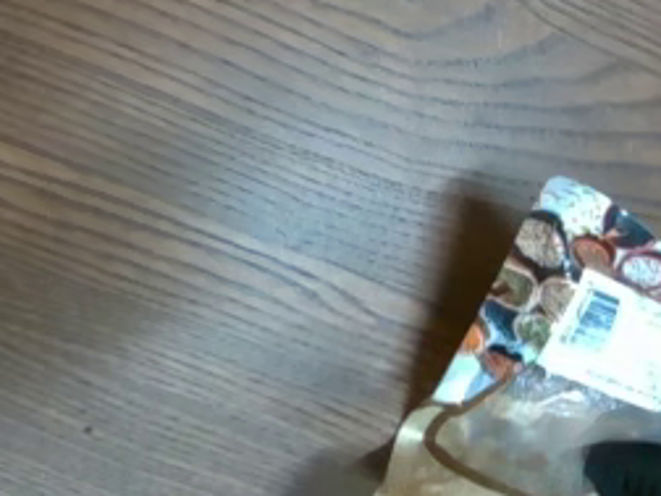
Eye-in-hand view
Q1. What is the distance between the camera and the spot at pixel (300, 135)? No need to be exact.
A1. Approximately 34 cm.

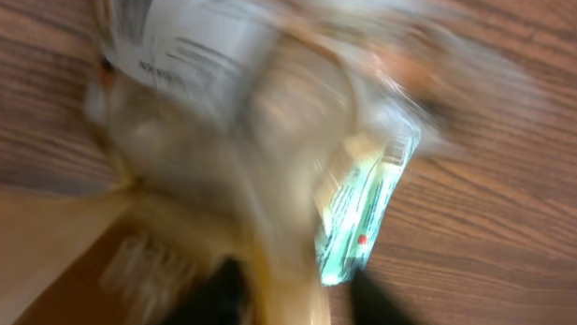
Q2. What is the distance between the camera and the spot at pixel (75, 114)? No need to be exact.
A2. Approximately 15 cm.

